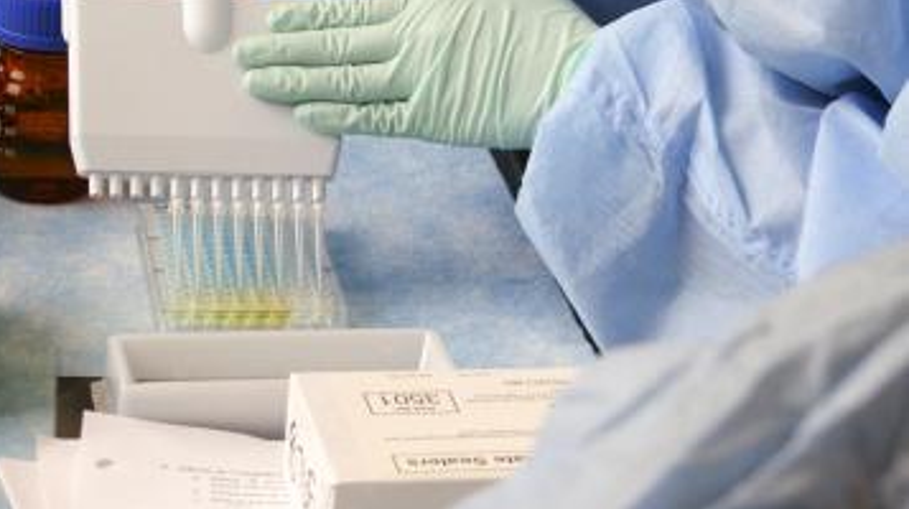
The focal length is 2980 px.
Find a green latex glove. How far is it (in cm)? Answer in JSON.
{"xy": [423, 59], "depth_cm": 135.5}
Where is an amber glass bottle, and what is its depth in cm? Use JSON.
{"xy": [31, 87], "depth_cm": 138.8}
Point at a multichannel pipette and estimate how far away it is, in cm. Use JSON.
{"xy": [199, 97], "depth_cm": 127.3}
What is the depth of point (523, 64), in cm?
135.4
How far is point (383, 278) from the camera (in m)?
1.374
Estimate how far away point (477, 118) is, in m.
1.356
